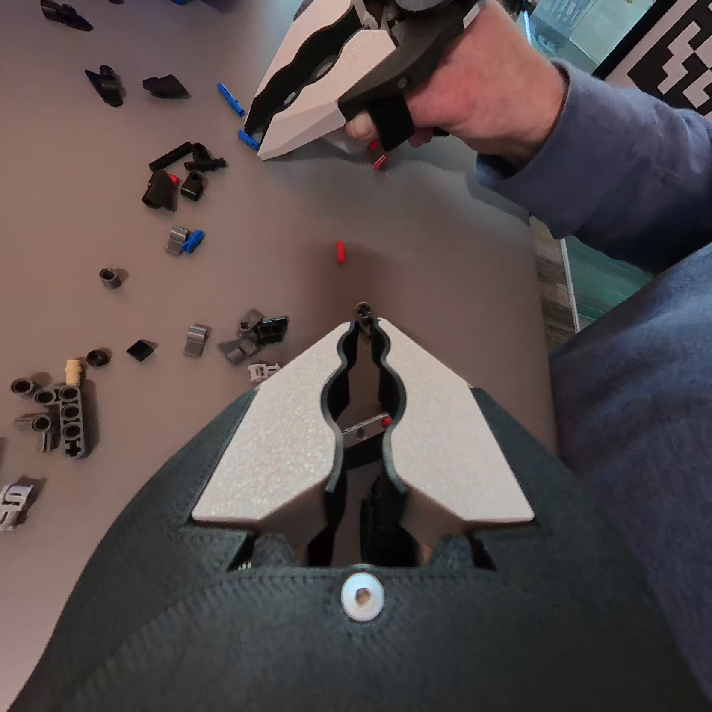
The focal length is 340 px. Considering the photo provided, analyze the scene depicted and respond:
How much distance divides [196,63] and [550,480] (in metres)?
0.319

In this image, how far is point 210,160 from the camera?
0.212m

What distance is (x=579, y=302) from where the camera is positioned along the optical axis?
79.83 inches

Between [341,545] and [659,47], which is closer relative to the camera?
[341,545]

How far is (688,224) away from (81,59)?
0.439 meters

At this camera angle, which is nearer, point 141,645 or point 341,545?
point 141,645

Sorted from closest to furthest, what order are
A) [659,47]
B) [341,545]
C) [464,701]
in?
[464,701] < [341,545] < [659,47]

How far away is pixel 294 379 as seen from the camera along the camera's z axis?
99mm

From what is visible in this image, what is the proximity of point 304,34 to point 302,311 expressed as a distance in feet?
0.535

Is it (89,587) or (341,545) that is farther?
(341,545)

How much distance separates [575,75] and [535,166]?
0.180 feet

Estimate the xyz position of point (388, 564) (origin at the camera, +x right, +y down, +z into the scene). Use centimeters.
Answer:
(1.7, 10.8, 17.7)

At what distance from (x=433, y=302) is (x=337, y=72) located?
14.9 centimetres

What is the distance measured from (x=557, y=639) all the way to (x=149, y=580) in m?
0.060

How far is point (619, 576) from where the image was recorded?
5.4 centimetres

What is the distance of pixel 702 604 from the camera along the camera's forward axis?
148 millimetres

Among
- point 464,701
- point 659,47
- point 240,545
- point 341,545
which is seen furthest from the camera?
point 659,47

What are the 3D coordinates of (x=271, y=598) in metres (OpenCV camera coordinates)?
(-0.012, 0.035, 0.049)

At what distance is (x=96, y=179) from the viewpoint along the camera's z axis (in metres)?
0.190

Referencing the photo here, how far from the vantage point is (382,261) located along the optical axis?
24.6 cm

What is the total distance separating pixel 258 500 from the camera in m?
0.067

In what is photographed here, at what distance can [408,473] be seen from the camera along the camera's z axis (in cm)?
7.1

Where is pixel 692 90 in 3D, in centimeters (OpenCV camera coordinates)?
(58.0, -45.4, 57.7)
